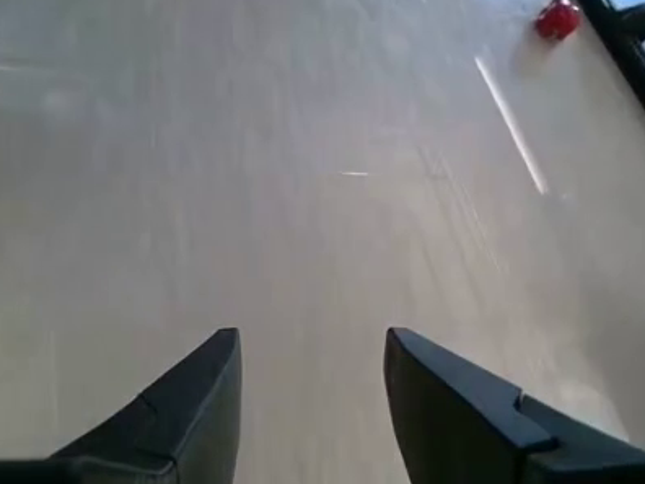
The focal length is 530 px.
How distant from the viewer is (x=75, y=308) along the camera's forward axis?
0.169m

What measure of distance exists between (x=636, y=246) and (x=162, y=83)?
12.15 inches

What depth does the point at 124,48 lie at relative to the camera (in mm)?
234

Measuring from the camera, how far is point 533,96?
0.393 m

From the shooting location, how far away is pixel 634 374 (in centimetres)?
29.4

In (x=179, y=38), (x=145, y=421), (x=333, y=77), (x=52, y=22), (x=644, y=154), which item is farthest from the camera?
(x=644, y=154)

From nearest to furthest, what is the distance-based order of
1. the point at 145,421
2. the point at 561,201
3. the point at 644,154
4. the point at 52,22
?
the point at 145,421
the point at 52,22
the point at 561,201
the point at 644,154

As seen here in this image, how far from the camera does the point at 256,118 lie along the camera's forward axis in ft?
0.827

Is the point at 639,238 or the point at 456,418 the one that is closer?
the point at 456,418

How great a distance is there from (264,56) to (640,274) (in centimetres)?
26.4

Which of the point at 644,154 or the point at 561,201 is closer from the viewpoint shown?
the point at 561,201

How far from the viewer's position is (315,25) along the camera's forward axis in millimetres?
311

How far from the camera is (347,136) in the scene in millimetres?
277

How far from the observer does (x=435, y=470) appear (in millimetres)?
82

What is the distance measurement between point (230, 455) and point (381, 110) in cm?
24.7

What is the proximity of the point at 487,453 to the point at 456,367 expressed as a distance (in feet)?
0.065

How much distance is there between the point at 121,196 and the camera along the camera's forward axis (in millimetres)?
197

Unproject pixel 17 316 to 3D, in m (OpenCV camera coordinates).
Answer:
(-0.097, 0.024, 0.158)

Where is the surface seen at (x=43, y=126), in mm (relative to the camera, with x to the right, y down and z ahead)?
(-108, -45, 195)

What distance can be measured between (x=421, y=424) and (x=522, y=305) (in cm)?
20.8

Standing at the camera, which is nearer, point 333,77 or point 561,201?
point 333,77

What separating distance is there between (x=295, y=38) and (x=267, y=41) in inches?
0.77

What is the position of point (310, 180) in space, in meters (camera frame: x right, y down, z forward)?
(-0.006, -0.029, 0.249)
